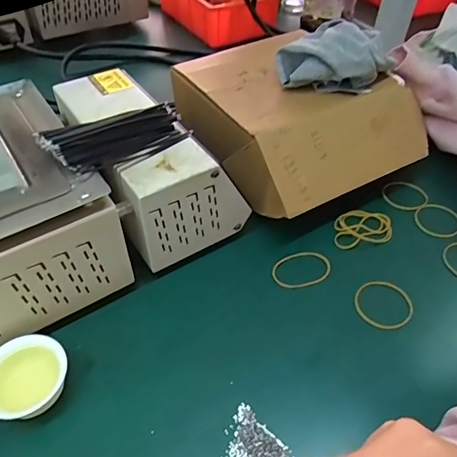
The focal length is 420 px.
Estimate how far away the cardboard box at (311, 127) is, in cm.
44.3
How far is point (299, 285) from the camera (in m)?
0.361
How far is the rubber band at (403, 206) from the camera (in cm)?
43.1
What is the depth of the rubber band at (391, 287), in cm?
34.4
